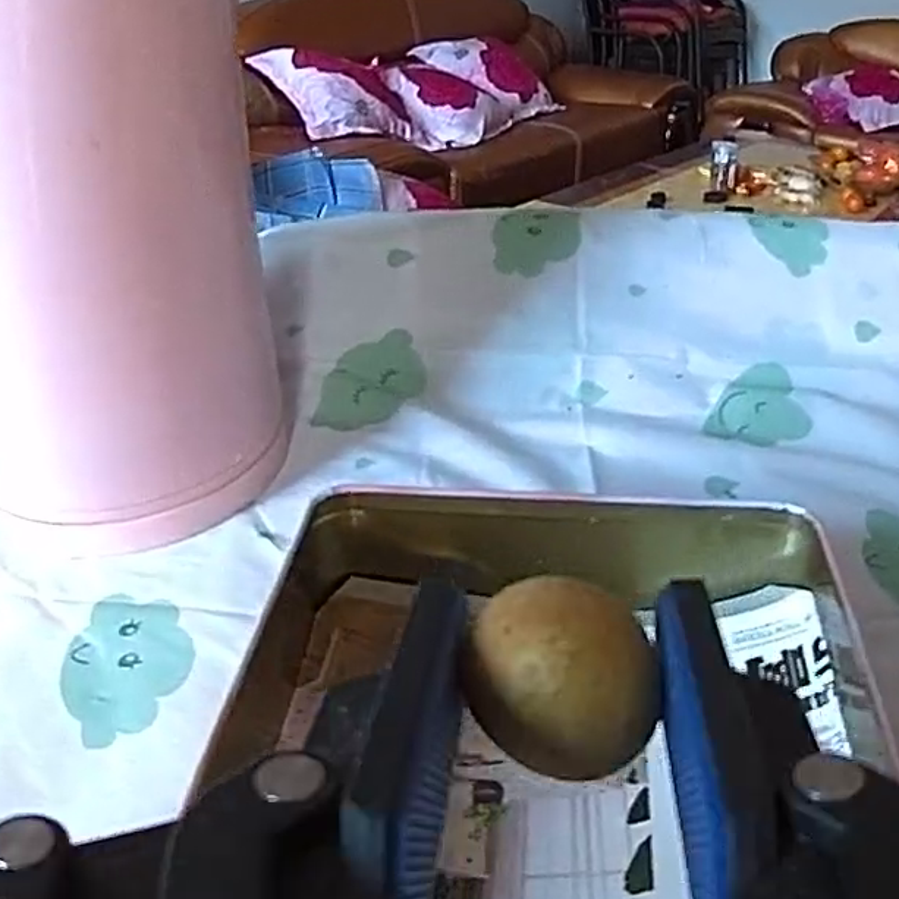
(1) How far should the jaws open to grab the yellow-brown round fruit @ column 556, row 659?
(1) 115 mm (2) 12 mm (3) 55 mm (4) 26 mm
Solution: 4
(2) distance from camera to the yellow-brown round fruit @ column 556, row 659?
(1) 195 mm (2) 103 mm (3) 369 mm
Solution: 2
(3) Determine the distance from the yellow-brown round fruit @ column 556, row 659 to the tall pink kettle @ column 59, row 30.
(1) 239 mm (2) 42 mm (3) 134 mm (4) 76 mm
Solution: 1
